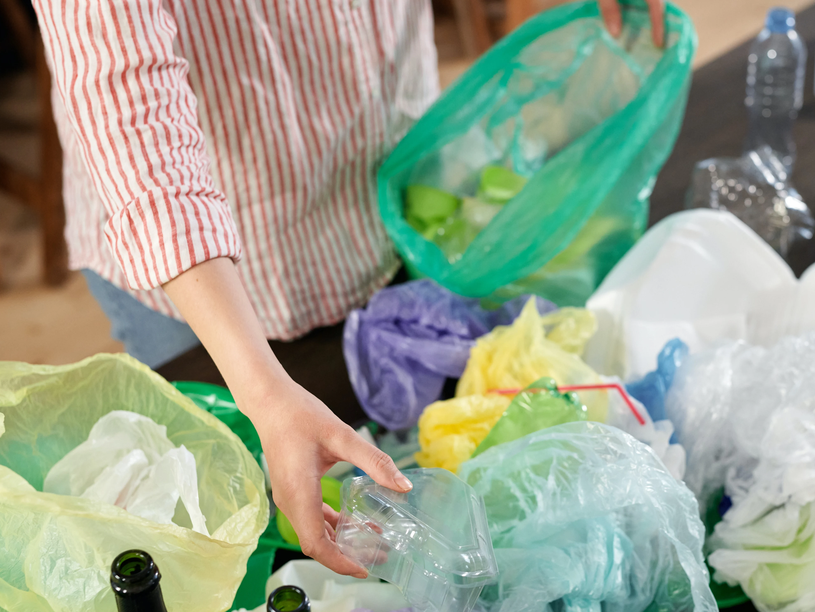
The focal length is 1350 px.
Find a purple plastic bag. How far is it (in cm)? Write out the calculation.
Position in the image: (415, 347)
Edges: (354, 386), (541, 299)
Size in pixels = √((541 - 354)² + (386 - 299)²) = 206 px
Real size ≈ 20.4 cm
Depth = focal length × real size / size in pixels = 1350 × 20.4 / 206 = 133.7 cm
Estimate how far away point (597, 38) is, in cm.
152.4
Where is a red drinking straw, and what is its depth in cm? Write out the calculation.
Position in the image: (583, 388)
Edges: (489, 391), (631, 399)
Size in pixels = √((631 - 489)² + (399 - 391)²) = 142 px
Real size ≈ 12.9 cm
Depth = focal length × real size / size in pixels = 1350 × 12.9 / 142 = 122.6 cm
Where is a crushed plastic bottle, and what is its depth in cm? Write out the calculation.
Position in the image: (754, 196)
Edges: (696, 164), (813, 228)
Size in pixels = √((813 - 696)² + (228 - 164)²) = 133 px
Real size ≈ 15.8 cm
Depth = focal length × real size / size in pixels = 1350 × 15.8 / 133 = 160.4 cm
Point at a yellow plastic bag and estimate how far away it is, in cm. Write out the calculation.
Position in the image: (535, 356)
Edges: (466, 362), (581, 352)
Size in pixels = √((581 - 466)² + (362 - 352)²) = 115 px
Real size ≈ 11.0 cm
Depth = focal length × real size / size in pixels = 1350 × 11.0 / 115 = 129.1 cm
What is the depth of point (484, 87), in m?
1.52
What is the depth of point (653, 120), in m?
1.39
